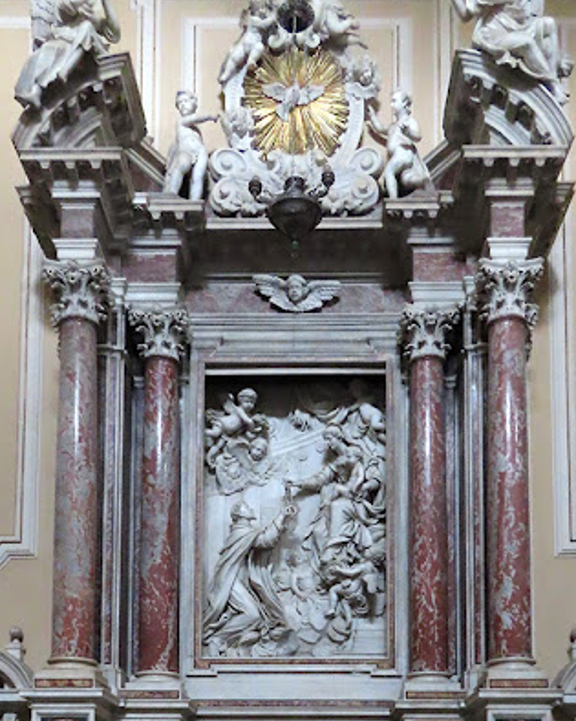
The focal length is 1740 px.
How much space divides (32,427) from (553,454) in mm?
3536

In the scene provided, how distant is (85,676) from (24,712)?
1.12 metres

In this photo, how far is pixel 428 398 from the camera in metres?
11.3

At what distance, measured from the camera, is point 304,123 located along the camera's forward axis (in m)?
12.1

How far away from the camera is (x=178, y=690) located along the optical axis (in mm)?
10880

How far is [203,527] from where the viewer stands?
11.6m

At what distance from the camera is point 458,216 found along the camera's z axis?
37.5 ft

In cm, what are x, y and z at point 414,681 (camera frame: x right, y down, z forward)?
(80, 203, 1092)

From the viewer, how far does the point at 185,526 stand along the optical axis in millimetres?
11506

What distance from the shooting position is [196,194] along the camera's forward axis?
37.9 ft

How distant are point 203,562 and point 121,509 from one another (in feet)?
2.21

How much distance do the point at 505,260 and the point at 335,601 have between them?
8.23 ft

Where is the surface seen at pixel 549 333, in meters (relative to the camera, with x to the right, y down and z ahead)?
(1.79, -0.18, 11.91)

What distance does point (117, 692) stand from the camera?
1085 centimetres

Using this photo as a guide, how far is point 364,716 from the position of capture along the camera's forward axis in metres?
11.1

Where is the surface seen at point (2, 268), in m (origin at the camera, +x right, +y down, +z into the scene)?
(-1.97, -0.64, 12.09)

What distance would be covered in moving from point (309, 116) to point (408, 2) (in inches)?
47.9

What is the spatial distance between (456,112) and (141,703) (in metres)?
4.30
